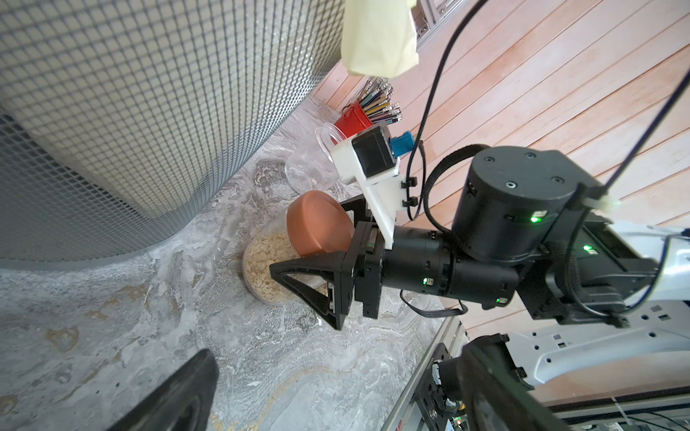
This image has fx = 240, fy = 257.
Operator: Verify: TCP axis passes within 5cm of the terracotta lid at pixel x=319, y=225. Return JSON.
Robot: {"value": true}
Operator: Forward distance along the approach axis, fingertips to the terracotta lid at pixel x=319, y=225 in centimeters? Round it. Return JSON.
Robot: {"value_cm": 14}
